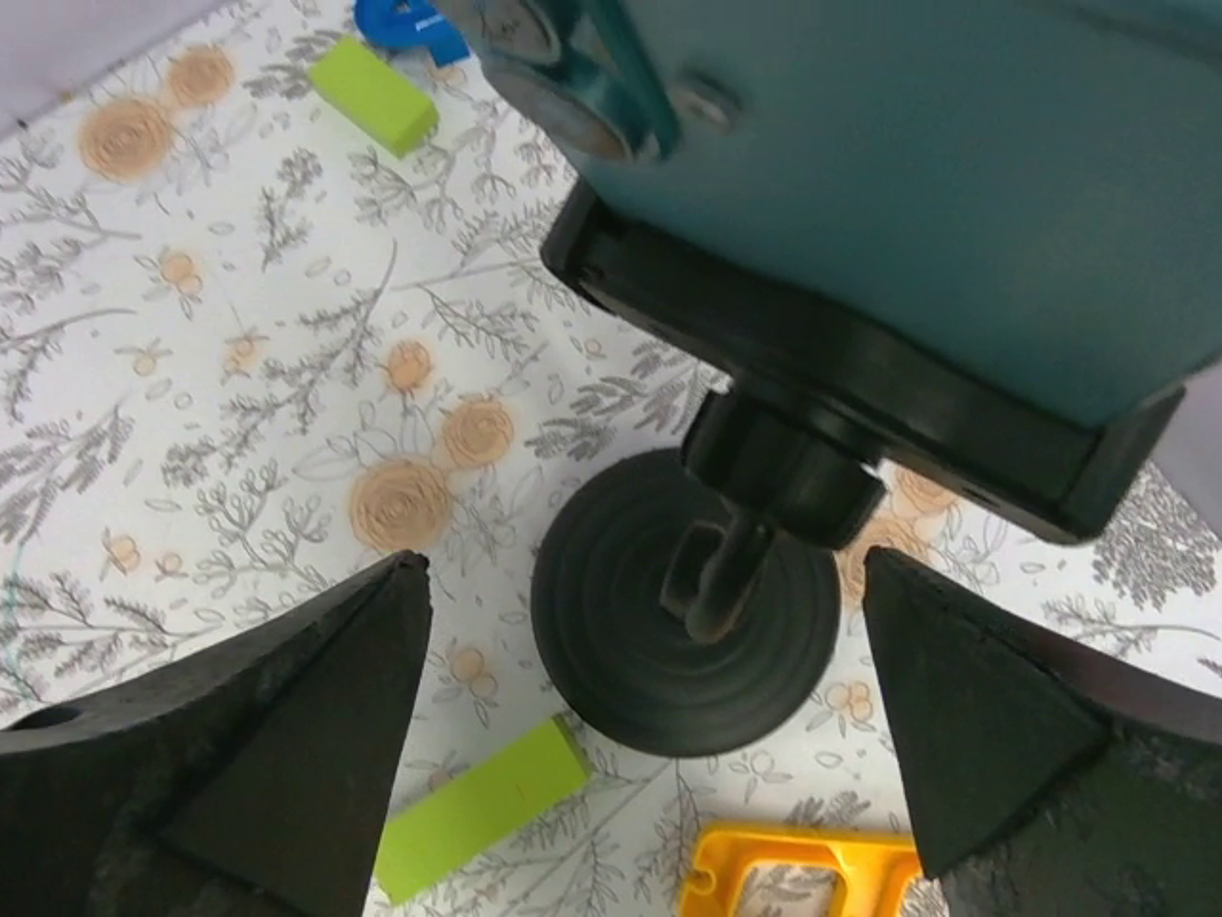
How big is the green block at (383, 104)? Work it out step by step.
Physical size ≈ 5.5 cm
Edges: (325, 55), (423, 137)
Apparent size = √((423 - 325)² + (137 - 55)²) = 128 px
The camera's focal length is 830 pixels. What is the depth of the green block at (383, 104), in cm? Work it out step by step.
Depth = focal length × physical size / apparent size = 830 × 5.5 / 128 = 35.7 cm
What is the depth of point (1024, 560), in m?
0.312
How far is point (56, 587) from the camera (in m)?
0.311
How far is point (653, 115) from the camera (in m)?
0.074
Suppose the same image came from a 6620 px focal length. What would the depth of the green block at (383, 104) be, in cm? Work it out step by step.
Depth = focal length × physical size / apparent size = 6620 × 5.5 / 128 = 284.5 cm
